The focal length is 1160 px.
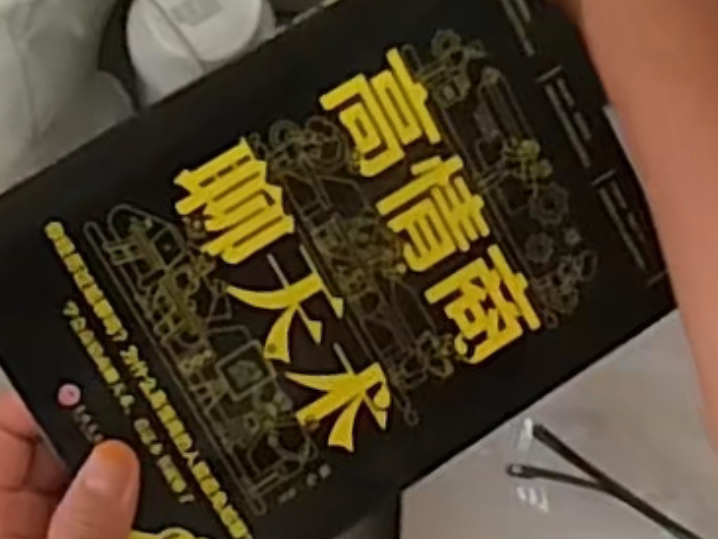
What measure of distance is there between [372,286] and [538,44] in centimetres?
9.6

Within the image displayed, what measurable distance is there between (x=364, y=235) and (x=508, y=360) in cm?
6.5

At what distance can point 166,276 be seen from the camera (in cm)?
34.9

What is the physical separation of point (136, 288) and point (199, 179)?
38 mm

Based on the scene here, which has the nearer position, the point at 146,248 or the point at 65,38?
the point at 146,248

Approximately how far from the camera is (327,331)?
0.367 metres

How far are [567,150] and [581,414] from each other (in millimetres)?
163

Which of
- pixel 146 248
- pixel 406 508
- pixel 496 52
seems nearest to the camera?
pixel 146 248

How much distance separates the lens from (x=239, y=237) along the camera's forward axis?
14.05 inches

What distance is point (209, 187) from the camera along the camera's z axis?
0.352 meters

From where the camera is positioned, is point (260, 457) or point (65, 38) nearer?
point (260, 457)

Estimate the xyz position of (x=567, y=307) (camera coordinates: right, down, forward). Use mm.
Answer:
(69, 13, 389)

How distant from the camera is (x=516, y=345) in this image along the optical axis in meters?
0.386

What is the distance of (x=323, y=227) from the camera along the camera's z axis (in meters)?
0.365

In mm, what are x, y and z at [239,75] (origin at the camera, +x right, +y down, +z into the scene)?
(-37, -59, 358)

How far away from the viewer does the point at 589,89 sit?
15.30 inches

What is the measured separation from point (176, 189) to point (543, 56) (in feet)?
0.424

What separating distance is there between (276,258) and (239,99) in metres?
0.050

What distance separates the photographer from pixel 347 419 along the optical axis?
1.213 ft

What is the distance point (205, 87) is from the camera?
355 millimetres

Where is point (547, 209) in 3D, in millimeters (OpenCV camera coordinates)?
(62, -19, 386)

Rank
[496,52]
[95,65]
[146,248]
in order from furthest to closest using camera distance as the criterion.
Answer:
[95,65] > [496,52] > [146,248]

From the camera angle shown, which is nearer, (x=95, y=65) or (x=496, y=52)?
(x=496, y=52)
